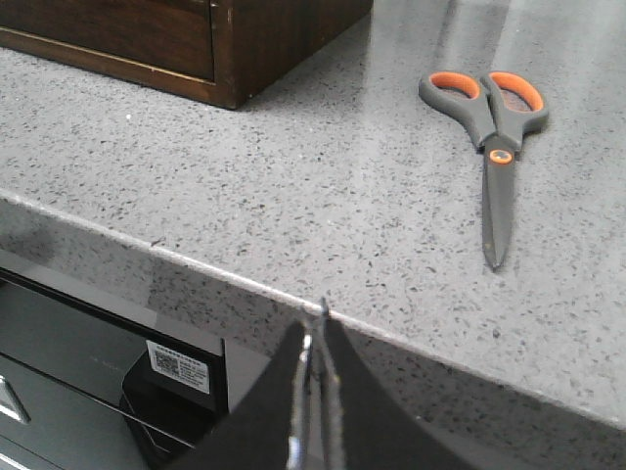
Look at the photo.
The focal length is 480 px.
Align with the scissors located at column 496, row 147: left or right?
Right.
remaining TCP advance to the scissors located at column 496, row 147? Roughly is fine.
0.17 m.
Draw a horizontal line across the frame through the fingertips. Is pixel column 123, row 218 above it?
Yes.
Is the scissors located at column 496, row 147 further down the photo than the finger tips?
No.
